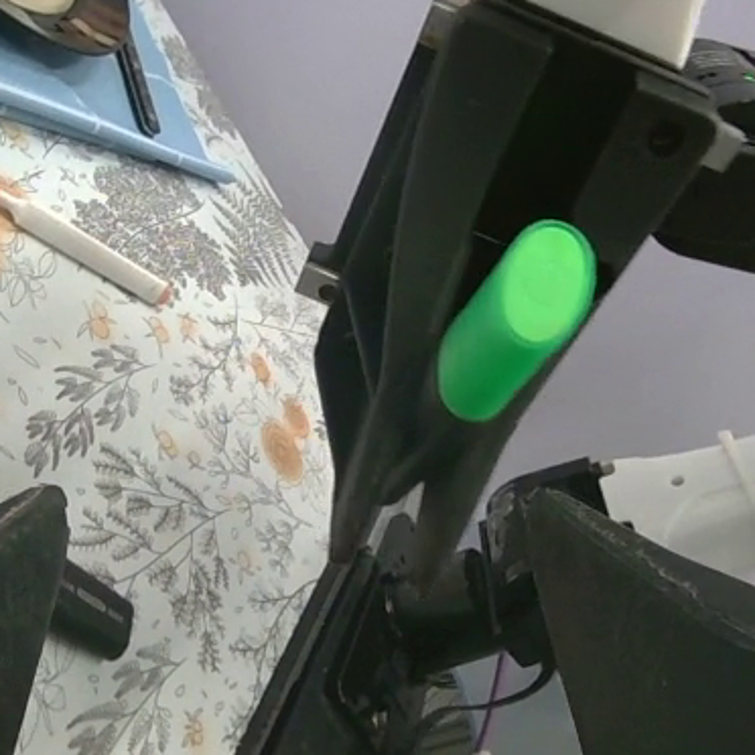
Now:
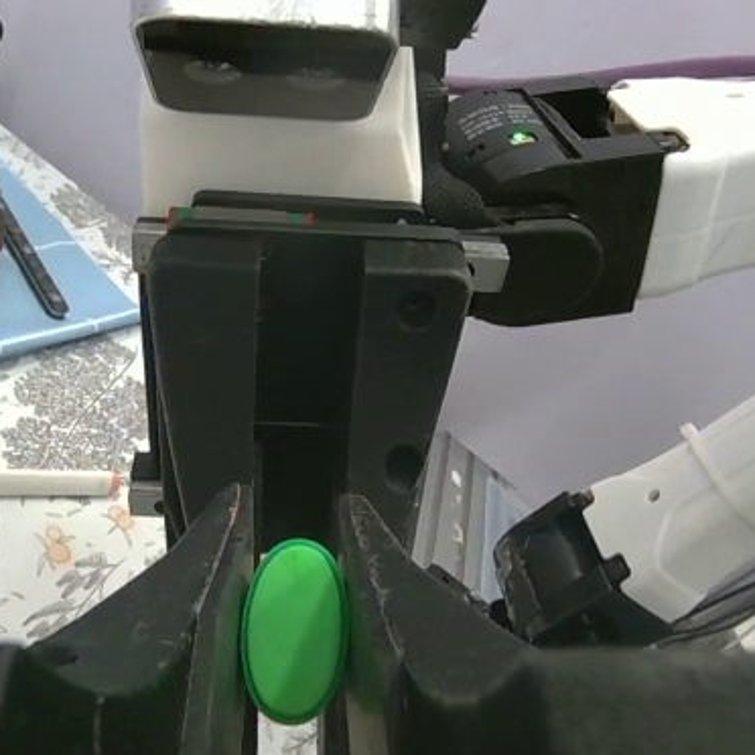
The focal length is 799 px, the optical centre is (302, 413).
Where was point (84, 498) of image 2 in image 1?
[131, 295]
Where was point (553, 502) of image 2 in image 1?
[570, 463]
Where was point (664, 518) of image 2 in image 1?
[682, 502]
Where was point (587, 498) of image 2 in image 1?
[607, 469]
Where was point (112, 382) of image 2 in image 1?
[177, 216]
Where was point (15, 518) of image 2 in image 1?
[69, 278]
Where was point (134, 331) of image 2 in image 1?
[205, 187]
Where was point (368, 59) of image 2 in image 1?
moved
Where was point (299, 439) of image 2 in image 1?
moved
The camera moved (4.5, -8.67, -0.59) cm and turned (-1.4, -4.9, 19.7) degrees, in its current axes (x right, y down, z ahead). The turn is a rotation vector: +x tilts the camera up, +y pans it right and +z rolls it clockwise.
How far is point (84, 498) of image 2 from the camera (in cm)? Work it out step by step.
Same point in image 1: (131, 295)
Lens distortion: small
With the camera's turn undone = (131, 295) rotated by (1.4, 4.9, -19.7) degrees = (167, 330)
Disparity in y = 330 - 498 = -168 px
Pixels from centre = 330 - 413 = -83 px
Depth = (focal length * move down - pixels from centre * move ahead) / disparity = (799 * (-8.67) - (-83) * (-0.59)) / (-168) = (-6927.33 - 48.97) / (-168) = -6976.3 / (-168) = 41.5 cm
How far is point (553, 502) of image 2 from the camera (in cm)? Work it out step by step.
Same point in image 1: (570, 463)
Lens distortion: small
With the camera's turn undone = (570, 463) rotated by (1.4, 4.9, -19.7) degrees = (645, 337)
Disparity in y = 337 - 502 = -165 px
Pixels from centre = 337 - 413 = -76 px
Depth = (focal length * move down - pixels from centre * move ahead) / disparity = (799 * (-8.67) - (-76) * (-0.59)) / (-165) = (-6927.33 - 44.84) / (-165) = -6972.17 / (-165) = 42.3 cm
